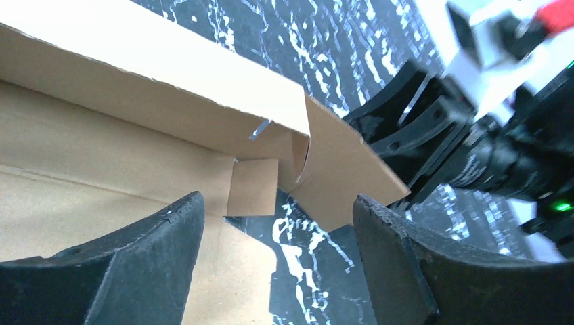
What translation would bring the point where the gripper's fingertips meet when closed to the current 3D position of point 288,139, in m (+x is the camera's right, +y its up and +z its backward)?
(0.007, 0.035, -0.048)

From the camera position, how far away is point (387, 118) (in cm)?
24.2

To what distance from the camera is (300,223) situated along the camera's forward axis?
255mm

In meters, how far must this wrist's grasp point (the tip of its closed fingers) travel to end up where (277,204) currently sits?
0.100

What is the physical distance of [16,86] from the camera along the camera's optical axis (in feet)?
0.564

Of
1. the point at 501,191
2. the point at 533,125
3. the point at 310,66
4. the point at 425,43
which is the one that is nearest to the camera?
the point at 533,125

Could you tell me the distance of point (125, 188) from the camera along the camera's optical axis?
0.610 feet

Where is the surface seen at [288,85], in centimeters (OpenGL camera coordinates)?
(0.4, 4.4, -16.3)

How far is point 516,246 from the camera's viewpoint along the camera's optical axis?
0.497m

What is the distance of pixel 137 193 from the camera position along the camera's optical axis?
0.189m

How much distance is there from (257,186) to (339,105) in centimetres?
18.1

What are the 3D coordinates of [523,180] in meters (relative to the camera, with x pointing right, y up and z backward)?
(0.188, -0.012, -0.224)

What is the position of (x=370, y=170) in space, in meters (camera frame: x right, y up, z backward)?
(0.061, -0.003, -0.203)

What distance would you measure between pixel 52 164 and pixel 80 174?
0.015 metres

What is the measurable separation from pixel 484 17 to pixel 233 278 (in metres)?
0.224

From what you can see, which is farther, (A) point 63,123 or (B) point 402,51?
(B) point 402,51

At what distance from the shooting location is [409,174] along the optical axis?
213 mm

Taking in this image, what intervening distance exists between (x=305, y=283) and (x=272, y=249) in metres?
0.040

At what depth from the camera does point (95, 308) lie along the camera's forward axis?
64 millimetres

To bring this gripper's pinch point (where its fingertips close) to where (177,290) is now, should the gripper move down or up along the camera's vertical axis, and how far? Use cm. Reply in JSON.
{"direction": "down", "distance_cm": 3.1}

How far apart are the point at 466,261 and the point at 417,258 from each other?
0.016 m

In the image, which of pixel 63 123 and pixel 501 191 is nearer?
pixel 63 123

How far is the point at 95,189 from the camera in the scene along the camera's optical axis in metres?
0.176

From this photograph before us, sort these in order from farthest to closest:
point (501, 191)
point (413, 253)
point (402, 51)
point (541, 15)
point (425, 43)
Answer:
point (425, 43), point (402, 51), point (501, 191), point (541, 15), point (413, 253)

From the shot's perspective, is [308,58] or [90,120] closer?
[90,120]

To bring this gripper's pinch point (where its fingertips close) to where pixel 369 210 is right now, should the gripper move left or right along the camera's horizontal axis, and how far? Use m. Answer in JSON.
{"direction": "right", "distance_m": 0.039}
